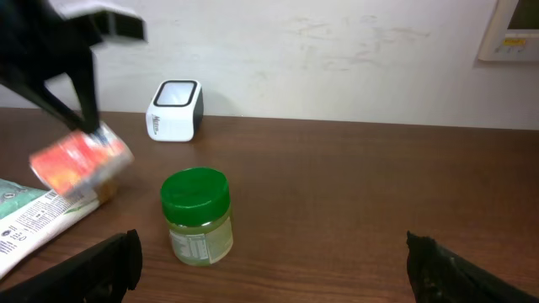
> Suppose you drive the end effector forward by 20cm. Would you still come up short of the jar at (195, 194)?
No.
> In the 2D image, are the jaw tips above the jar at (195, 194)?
No.
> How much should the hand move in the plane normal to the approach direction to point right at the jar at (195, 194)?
Left: 6.8cm and down: 7.4cm.
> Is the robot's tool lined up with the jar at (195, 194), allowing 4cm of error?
No.
